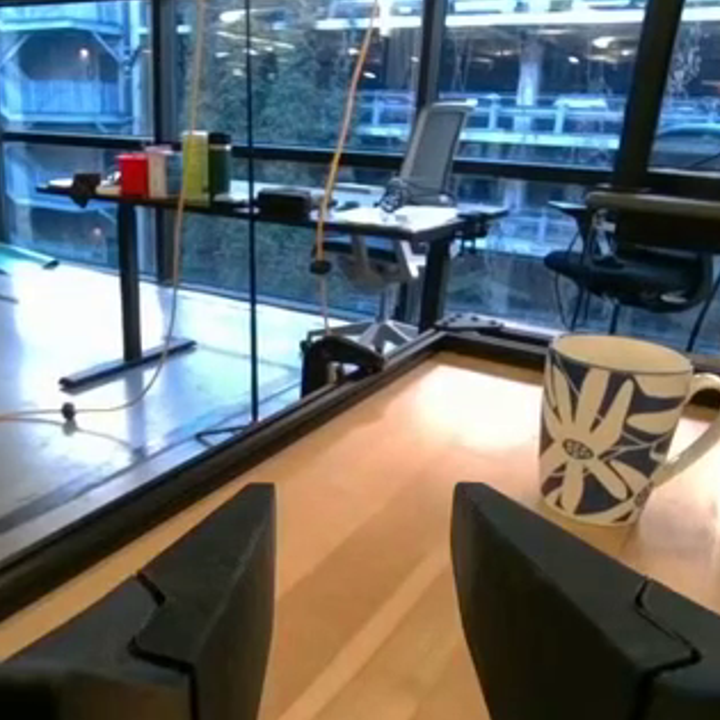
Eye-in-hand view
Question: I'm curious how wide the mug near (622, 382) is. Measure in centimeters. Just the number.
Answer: 11.3

